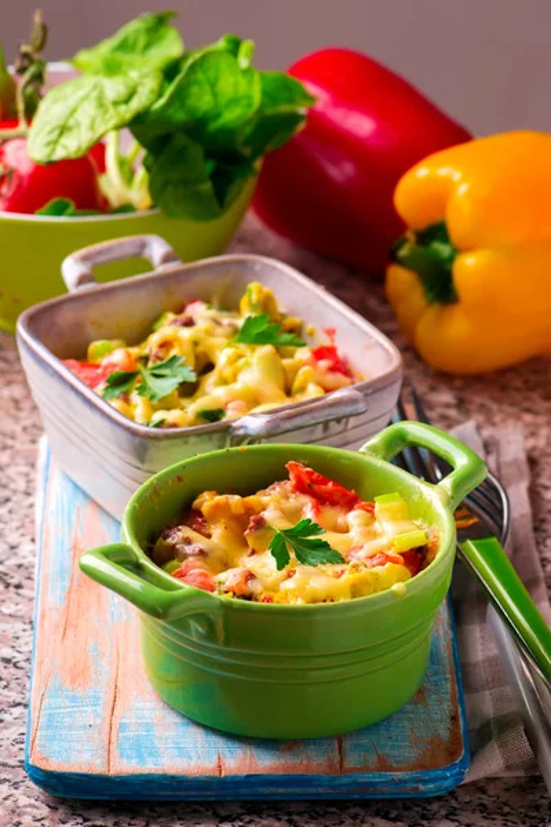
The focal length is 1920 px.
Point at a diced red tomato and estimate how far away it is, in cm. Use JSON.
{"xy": [320, 487], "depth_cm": 65.8}
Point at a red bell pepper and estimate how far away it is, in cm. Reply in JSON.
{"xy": [350, 159], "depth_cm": 100.8}
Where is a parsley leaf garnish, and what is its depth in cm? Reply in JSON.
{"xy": [150, 379], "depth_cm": 75.2}
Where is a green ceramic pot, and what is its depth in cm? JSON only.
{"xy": [287, 638], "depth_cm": 59.9}
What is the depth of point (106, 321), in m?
0.800
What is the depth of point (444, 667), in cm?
67.4
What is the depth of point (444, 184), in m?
0.913
